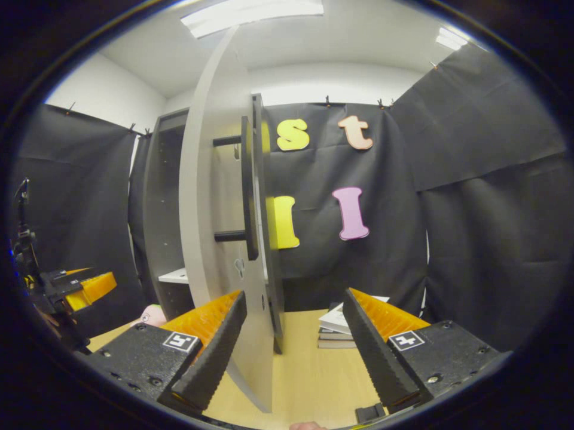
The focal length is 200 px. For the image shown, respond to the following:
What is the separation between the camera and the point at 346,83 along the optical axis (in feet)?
3.35

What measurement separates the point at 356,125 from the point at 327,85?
53.2 cm

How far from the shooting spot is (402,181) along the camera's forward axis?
0.82 m

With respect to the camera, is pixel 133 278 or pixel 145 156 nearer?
pixel 133 278

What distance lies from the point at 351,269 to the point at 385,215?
33.3 cm

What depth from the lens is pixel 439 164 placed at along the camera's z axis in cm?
75.6

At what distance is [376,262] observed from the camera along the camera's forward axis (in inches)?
32.59

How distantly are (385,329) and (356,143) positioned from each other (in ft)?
3.19

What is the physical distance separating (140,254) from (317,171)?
1.09m

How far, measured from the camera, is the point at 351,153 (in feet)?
2.86

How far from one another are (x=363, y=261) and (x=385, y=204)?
330 mm

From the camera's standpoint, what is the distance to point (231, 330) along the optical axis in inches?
4.01

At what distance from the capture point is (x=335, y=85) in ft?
3.35

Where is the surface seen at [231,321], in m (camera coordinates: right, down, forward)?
(-0.038, 0.080, 0.106)

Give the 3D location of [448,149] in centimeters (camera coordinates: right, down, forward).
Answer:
(85.0, -40.5, 69.4)

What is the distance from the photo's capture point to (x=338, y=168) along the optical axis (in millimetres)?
874

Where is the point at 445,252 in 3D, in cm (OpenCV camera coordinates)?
(84.5, 22.5, 75.1)

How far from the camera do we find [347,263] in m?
0.85

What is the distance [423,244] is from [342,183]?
556 mm
